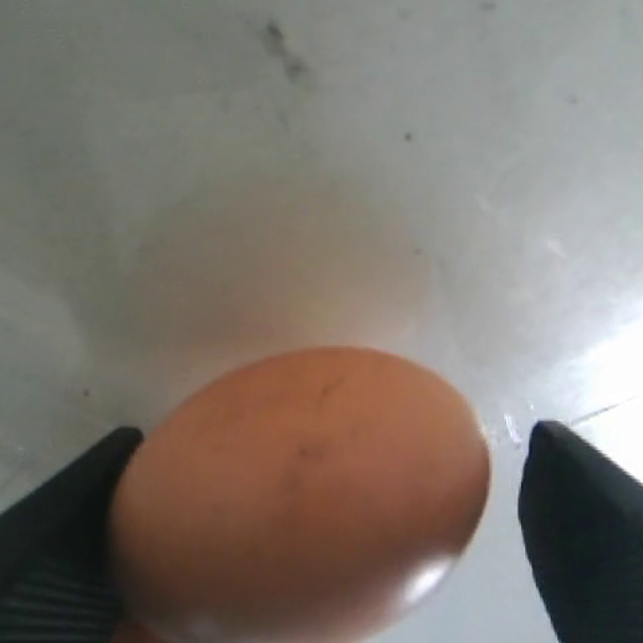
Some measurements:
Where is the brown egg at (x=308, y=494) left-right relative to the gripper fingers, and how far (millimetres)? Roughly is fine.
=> left by 4 millimeters
